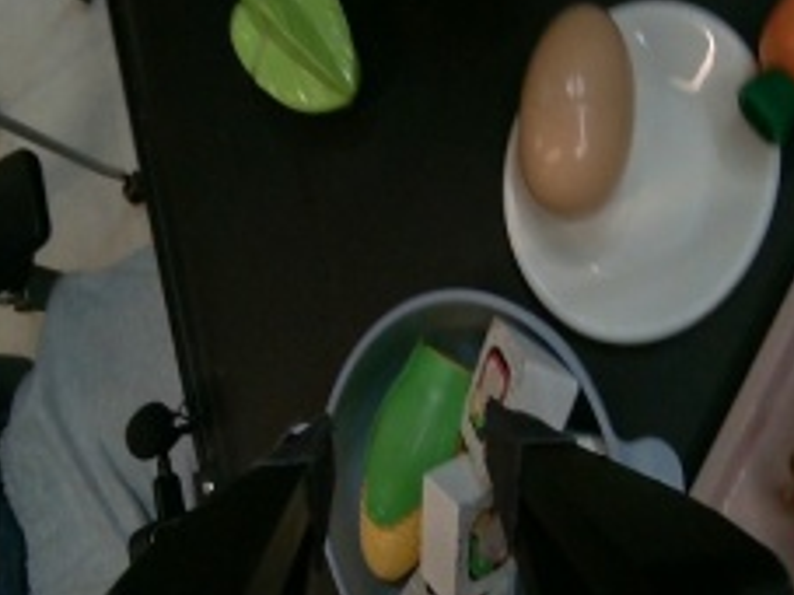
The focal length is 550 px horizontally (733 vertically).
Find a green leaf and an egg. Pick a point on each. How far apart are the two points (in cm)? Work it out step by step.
Green leaf: at (288, 29), depth ≈ 25.1 cm
Egg: at (575, 117), depth ≈ 19.4 cm
Offset in the image plane ≈ 12.2 cm
Depth offset = 25.1 − 19.4 = 5.7 cm
Straight-line distance = √(offset in the image plane² + depth offset²) = √(12.2² + 5.7²) = 13.5 cm
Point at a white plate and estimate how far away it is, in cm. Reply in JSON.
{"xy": [690, 211], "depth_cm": 20.9}
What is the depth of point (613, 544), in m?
0.080
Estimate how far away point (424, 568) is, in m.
0.218
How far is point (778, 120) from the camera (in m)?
0.178
